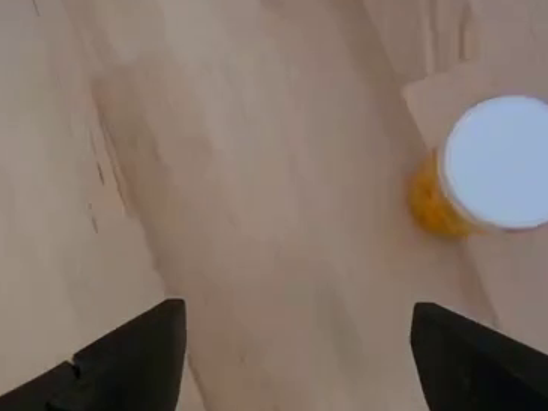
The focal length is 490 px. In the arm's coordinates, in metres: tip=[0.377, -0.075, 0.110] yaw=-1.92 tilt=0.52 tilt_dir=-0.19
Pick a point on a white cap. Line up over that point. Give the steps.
White cap: at (512, 161)
Where the gripper would land: (310, 327)
Gap right in the picture ≈ 0.069 m
Gap up in the picture ≈ 0.055 m
Picture right, in the arm's axes = (cos(yaw), sin(yaw)) = (cos(-1.92), sin(-1.92)) = (-0.342, -0.940)
Picture up, in the arm's axes = (-sin(yaw), cos(yaw)) = (0.940, -0.342)
Move = gap right × picture right + gap up × picture up = 0.069 × (-0.342, -0.940) + 0.055 × (0.940, -0.342) = (0.028, -0.084) m
New position = tip + move = (0.377, -0.075) + (0.028, -0.084) = (0.405, -0.159) m
Distance to move = √(0.028² + (-0.084)²) = 0.089 m
Lined up already (within 0.02 m)? 0.089 ≥ 0.02, so no
